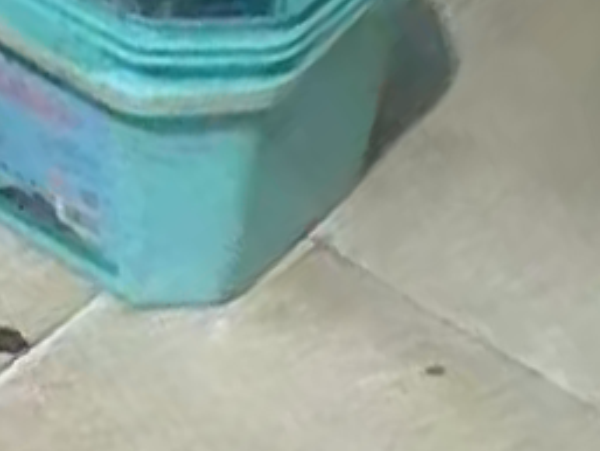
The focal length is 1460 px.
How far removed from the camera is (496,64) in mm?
1157

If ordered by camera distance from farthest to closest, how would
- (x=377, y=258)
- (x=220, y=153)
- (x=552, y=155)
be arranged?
(x=552, y=155), (x=377, y=258), (x=220, y=153)

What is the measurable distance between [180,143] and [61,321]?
14.8 centimetres

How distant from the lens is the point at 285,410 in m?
0.858

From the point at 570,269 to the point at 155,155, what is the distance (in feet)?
1.052

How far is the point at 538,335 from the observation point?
0.938 meters

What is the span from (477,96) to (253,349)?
32.4 centimetres

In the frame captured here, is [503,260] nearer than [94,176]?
No

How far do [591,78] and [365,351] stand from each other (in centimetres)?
37.2

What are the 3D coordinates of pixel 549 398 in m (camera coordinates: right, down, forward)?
(0.152, 0.105, 0.899)

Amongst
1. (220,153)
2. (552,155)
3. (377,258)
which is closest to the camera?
(220,153)

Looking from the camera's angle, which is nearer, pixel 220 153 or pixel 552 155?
pixel 220 153

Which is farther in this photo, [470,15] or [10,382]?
[470,15]

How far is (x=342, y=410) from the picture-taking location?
86.8cm

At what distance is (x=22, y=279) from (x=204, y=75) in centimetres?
21.3

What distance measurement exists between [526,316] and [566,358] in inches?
1.58

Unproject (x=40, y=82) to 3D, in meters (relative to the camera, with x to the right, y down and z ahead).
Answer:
(-0.147, -0.081, 0.820)

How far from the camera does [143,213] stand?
855 millimetres

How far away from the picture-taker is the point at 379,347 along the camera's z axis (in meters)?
0.908

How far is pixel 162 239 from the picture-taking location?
2.817ft

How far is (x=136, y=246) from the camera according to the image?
86.8 centimetres

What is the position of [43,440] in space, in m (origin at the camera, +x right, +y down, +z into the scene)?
(-0.143, 0.120, 0.807)

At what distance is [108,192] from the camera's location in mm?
856
